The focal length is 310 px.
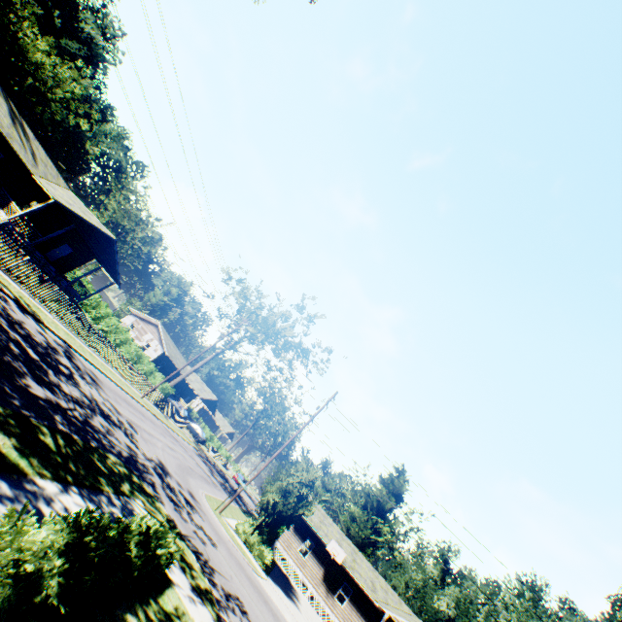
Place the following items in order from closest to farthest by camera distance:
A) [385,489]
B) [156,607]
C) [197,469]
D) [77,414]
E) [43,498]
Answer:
[43,498] < [156,607] < [77,414] < [197,469] < [385,489]

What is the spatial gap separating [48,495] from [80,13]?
98.0 metres

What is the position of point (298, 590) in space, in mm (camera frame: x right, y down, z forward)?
(-1160, 26672, 29688)

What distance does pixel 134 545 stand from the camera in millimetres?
6125

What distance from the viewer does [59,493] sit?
640 centimetres

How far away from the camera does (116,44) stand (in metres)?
64.6

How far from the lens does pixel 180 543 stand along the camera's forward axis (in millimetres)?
10398

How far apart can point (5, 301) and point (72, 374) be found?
3.90 metres

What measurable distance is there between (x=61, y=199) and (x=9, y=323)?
19958 millimetres

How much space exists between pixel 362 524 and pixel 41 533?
47.2 metres

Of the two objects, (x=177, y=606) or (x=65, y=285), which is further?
(x=65, y=285)

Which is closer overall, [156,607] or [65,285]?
[156,607]

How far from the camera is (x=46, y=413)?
8.78 m

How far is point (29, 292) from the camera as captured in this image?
58.5 ft

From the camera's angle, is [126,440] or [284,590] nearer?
[126,440]

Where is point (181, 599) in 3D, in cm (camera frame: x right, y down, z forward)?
(-323, 718, 775)

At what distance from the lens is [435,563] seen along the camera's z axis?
2997 inches

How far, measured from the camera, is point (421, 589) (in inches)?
2525

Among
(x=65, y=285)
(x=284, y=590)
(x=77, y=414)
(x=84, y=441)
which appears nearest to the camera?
(x=84, y=441)

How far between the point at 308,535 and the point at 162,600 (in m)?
30.0

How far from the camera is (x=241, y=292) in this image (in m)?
43.3

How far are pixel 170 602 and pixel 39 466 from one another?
4.49 meters

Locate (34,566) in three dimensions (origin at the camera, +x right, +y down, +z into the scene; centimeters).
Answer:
(-328, 303, 369)
